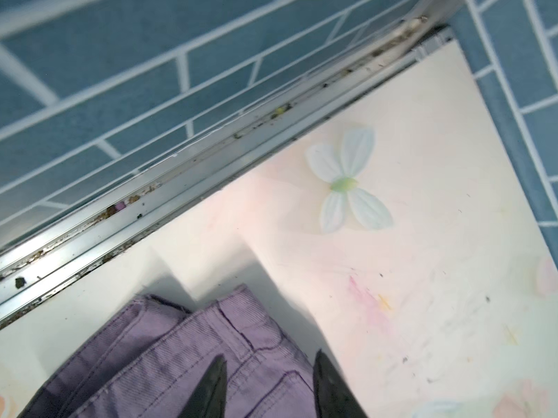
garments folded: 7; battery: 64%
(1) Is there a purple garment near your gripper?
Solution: Yes, a purple garment is right by your gripper.
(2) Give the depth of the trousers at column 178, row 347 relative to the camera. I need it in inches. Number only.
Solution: 6.8
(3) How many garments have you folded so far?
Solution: 7 garments.
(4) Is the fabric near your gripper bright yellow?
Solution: No, it's purple.
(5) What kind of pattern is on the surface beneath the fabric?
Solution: A pale floral and butterfly pattern.
